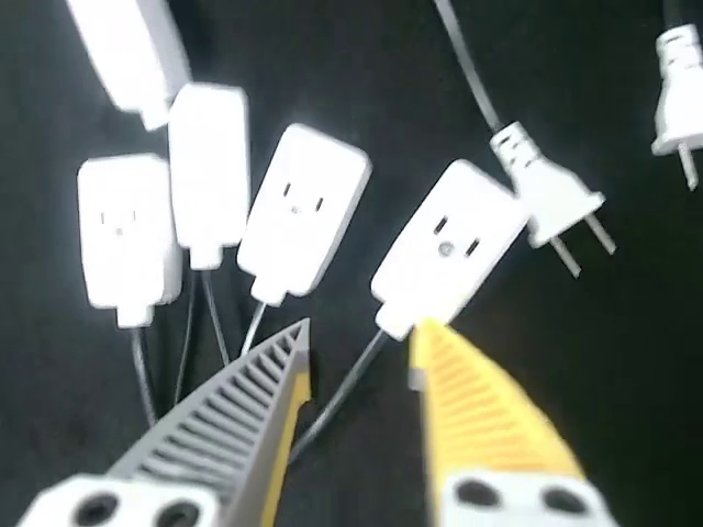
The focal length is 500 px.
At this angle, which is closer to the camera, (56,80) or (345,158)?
(345,158)

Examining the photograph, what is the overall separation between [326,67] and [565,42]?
3.26 inches

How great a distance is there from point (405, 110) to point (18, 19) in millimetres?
160

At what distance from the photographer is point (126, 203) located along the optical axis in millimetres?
171

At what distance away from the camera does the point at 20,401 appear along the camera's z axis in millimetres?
195

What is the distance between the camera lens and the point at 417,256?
0.159 m

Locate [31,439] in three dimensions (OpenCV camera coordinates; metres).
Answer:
(-0.120, 0.071, 0.194)

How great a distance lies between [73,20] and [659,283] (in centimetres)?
23.6

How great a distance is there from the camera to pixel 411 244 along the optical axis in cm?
16.0

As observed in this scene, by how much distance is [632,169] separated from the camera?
16.9 cm

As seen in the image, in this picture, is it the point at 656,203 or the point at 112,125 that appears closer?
the point at 656,203

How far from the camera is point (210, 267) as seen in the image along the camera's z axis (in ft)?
0.567

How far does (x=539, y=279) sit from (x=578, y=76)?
0.232 feet

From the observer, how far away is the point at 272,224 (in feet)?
0.544

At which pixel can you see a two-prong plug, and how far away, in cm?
(548,199), 16.3 cm

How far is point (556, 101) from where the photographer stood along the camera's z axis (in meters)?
0.172

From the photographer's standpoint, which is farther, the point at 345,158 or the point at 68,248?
the point at 68,248

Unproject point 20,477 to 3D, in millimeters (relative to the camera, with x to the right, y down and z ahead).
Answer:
(-125, 86, 195)
